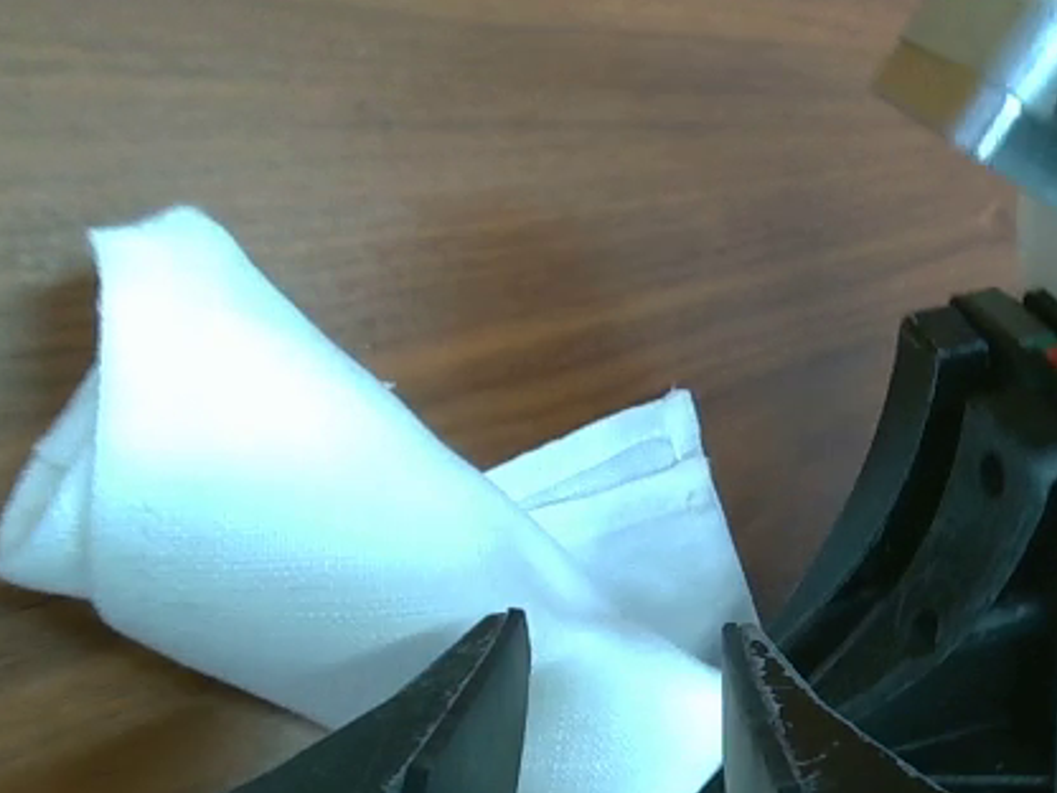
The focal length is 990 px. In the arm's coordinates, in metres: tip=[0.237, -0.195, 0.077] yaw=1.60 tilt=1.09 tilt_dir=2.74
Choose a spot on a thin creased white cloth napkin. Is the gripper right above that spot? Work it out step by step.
Thin creased white cloth napkin: pixel (245, 501)
Going straight down, the gripper lands at: (426, 622)
Error right in the image ≈ -0.044 m
Error up in the image ≈ 0.020 m
Image right, in the arm's axes = (cos(yaw), sin(yaw)) = (cos(1.60), sin(1.60)) = (-0.029, 1.000)
Image up, in the arm's axes = (-sin(yaw), cos(yaw)) = (-1.000, -0.029)
Move = error right × image right + error up × image up = -0.044 × (-0.029, 1.000) + 0.020 × (-1.000, -0.029) = (-0.019, -0.045) m
Goal = tip + move = (0.237, -0.195) + (-0.019, -0.045) = (0.218, -0.240) m
Length of the move = √((-0.019)² + (-0.045)²) = 0.049 m
Lined up (within 0.02 m)? 0.049 ≥ 0.02, so no
